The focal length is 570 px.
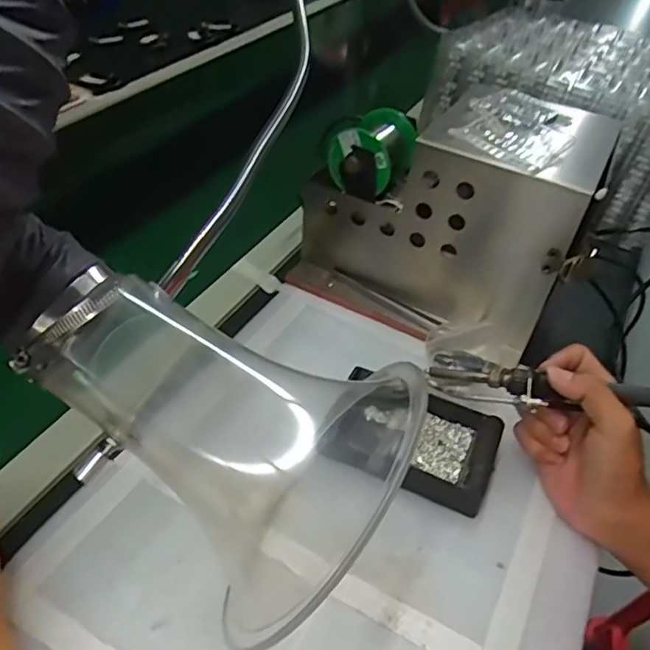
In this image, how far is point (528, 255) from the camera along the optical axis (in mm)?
476

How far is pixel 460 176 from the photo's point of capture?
1.513 feet

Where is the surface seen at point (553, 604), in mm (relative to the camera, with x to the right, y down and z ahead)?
(149, 183, 374)

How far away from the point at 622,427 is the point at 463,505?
0.118m

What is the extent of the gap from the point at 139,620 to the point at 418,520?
0.196 meters

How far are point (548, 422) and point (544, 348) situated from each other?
18.4 cm

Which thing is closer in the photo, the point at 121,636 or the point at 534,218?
the point at 121,636

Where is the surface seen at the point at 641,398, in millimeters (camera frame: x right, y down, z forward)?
(217, 50, 392)

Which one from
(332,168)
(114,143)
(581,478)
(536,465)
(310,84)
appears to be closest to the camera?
(581,478)

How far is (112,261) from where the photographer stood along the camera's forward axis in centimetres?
117.5

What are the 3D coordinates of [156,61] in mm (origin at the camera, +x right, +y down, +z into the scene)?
(-302, -472, 1024)

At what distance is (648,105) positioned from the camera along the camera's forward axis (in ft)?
2.004

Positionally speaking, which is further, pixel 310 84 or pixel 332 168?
pixel 310 84

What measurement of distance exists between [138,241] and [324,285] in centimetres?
71.1

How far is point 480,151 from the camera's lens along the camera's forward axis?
45.4 cm

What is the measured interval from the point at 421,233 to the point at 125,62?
2.563 ft

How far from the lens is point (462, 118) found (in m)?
0.525

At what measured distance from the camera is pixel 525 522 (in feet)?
1.369

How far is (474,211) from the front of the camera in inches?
18.60

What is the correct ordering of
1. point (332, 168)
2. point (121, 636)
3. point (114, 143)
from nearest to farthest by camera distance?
point (121, 636), point (332, 168), point (114, 143)

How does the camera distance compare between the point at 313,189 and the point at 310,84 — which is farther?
the point at 310,84

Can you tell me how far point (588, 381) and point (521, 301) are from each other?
0.454 ft

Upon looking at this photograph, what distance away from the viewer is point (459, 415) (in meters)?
0.457
